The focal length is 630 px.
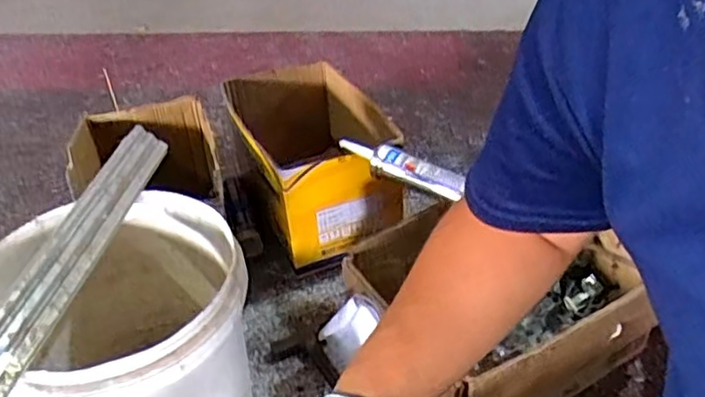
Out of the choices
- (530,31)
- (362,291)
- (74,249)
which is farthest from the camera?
(362,291)

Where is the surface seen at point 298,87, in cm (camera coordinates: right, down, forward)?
(-11.5, -23.8, 135.3)

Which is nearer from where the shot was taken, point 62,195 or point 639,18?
point 639,18

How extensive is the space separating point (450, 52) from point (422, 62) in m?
0.090

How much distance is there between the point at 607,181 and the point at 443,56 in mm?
1586

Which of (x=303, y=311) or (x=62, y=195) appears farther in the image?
(x=62, y=195)

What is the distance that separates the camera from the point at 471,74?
1.723 metres

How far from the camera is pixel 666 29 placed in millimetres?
239

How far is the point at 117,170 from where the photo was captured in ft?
2.677

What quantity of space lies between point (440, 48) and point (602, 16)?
5.397 feet

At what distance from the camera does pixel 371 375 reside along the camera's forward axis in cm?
43.4

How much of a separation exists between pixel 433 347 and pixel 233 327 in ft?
1.069

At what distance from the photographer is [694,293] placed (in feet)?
0.852

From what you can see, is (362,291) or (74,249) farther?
(362,291)

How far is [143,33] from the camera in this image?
6.890 ft

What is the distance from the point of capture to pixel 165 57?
1954mm

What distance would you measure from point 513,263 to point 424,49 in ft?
4.938

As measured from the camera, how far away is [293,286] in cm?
113.3

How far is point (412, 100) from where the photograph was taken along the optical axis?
1.657 metres

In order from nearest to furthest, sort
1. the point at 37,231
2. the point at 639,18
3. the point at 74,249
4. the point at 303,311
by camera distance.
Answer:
the point at 639,18 → the point at 74,249 → the point at 37,231 → the point at 303,311

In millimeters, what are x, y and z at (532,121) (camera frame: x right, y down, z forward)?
(96, -42, 340)

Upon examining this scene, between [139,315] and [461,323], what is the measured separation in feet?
1.968

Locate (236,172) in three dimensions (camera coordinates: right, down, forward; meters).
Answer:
(-0.269, -0.060, 1.473)
